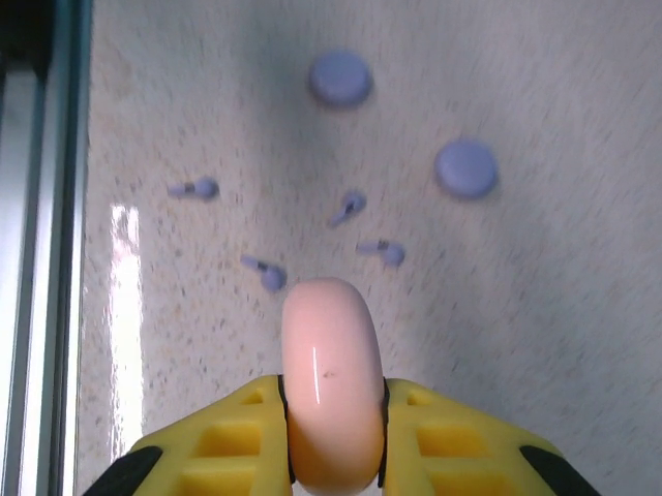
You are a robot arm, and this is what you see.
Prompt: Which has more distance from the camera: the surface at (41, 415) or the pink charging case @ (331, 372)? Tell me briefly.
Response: The surface at (41, 415) is the more distant one.

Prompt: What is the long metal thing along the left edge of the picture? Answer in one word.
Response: Rail

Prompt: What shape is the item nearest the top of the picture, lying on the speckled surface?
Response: It is rounded, almost like an oval pebble.

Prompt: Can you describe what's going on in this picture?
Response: A yellow gripper is holding a smooth, pale pink object above a speckled, light-coloured surface. Several small bluish-purple items lie spread out on the surface in front of it. A metal rail runs along the left side.

